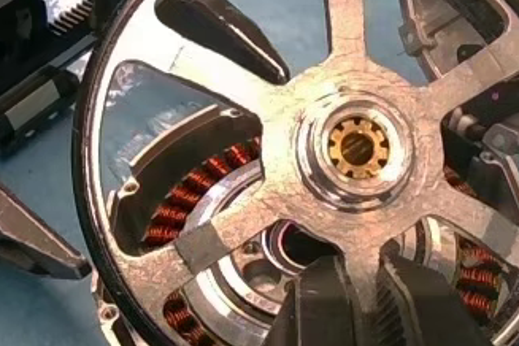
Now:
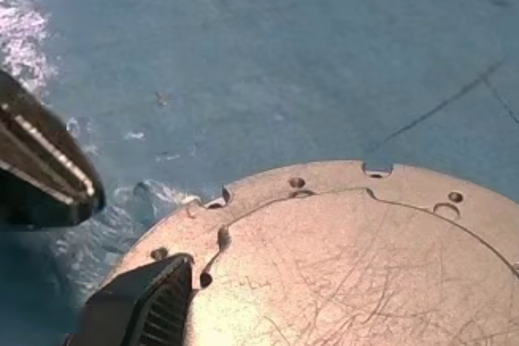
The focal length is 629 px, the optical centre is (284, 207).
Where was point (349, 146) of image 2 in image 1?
hidden
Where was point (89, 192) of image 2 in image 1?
moved
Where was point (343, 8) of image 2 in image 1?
out of view
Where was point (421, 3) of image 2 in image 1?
out of view
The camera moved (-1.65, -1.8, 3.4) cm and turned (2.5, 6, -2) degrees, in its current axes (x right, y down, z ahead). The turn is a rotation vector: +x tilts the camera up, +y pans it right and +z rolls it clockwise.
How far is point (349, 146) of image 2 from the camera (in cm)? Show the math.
In image 1: hidden, so can't triangulate
Estimated depth ≈ 19.2 cm
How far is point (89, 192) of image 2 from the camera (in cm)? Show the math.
In image 1: it moved, so can't triangulate
Estimated depth ≈ 12.1 cm
